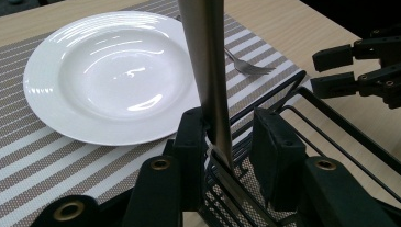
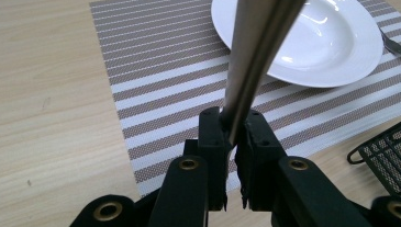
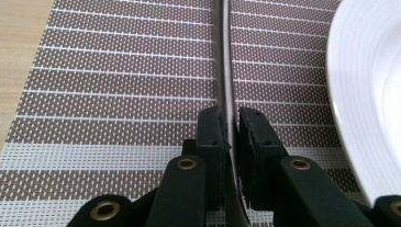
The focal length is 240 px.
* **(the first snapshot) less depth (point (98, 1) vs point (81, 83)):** Point (81, 83)
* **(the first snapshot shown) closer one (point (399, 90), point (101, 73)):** Point (399, 90)
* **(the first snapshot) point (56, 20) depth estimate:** 366 mm
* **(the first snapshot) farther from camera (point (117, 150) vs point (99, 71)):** Point (99, 71)
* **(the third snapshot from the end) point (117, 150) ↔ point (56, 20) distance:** 248 mm
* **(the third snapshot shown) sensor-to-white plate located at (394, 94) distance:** 131 mm
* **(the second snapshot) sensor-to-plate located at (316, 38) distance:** 314 mm
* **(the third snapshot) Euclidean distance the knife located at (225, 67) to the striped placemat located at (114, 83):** 56 mm
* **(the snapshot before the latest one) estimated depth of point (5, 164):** 214 mm
